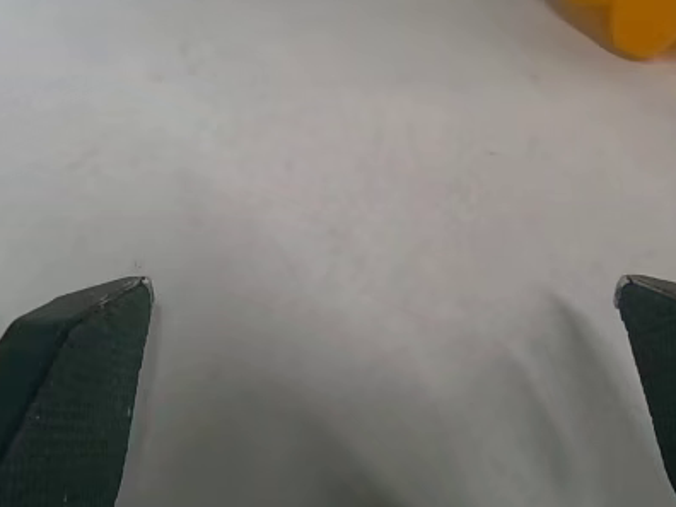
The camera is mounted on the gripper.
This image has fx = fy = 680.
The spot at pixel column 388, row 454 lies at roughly 9.7 centimetres from the camera.
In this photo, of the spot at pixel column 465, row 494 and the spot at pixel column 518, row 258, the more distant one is the spot at pixel column 518, row 258.
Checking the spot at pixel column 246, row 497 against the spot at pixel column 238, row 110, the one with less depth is the spot at pixel column 246, row 497.
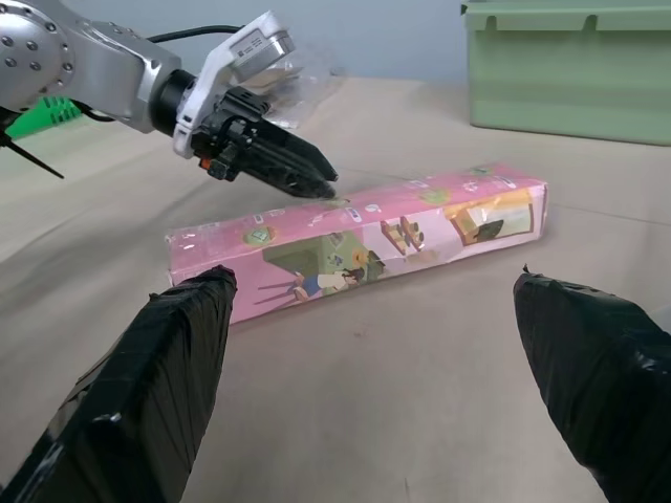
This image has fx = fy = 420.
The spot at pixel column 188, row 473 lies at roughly 7.2 centimetres from the camera.
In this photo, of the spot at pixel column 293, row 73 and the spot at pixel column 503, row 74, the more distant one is the spot at pixel column 293, row 73.
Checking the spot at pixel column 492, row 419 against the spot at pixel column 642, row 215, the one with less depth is the spot at pixel column 492, row 419.
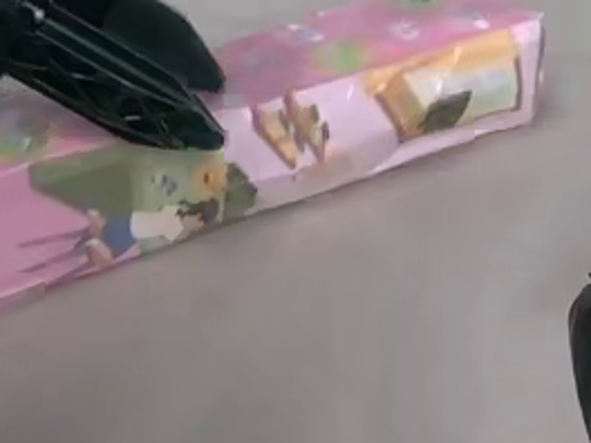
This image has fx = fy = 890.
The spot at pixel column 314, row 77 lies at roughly 31.2 centimetres from the camera.
